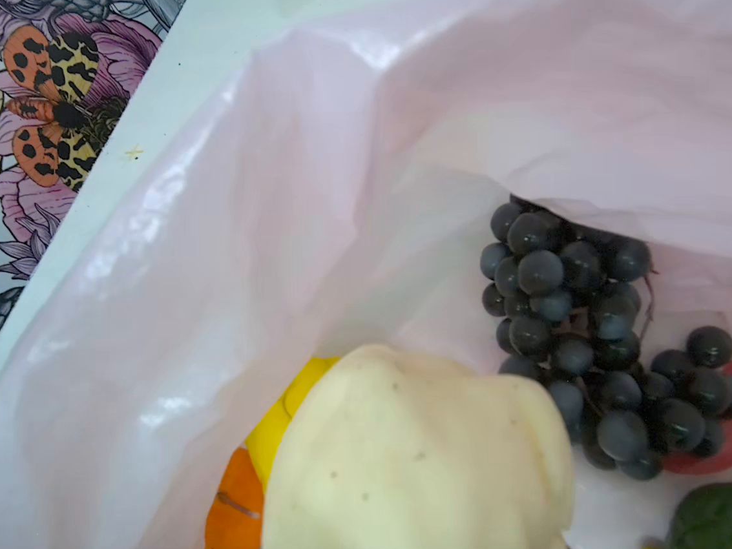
Between point x=308, y=519 and point x=647, y=436, which is further from where the shot was taken? Reply in plain English.
Answer: Point x=647, y=436, I'd say.
For point x=113, y=45 and point x=676, y=435, how much farther from the camera is the first? Reply in plain English.
Answer: 36.4 centimetres farther.
Point x=545, y=546 — depth? Reply in plain English.
Answer: Estimated at 6.8 centimetres.
How far into the scene is point x=701, y=325, counting from the camera? Reply in plain English.
Answer: Roughly 18.7 centimetres.
In this picture, how far from the camera is point x=3, y=228? Reply in plain English.
Answer: It's roughly 45.6 centimetres from the lens.
I want to know how far point x=545, y=546 is from point x=647, y=436. Reply in plain English.
Answer: The distance is about 11.4 centimetres.
What's the as-the-crow-flies distance from point x=113, y=45 to point x=308, y=519? Reply in plain English.
Answer: 57.3 centimetres or so.
